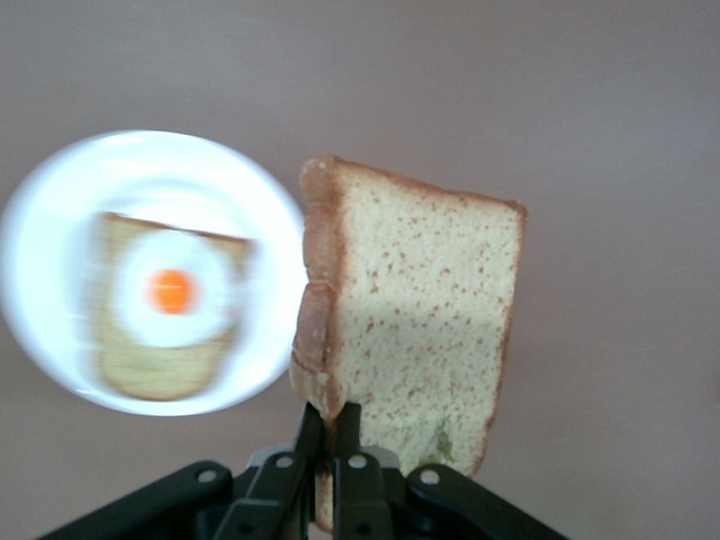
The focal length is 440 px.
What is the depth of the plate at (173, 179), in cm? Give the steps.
Physical size ≈ 22.2 cm
Opposite edges: (153, 132), (153, 414)
Apparent size = 414 - 132 = 282 px
Depth = focal length · physical size / apparent size = 440 · 22.2 / 282 = 34.6 cm
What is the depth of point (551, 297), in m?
0.416
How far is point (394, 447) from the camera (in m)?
0.169
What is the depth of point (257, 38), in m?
0.345
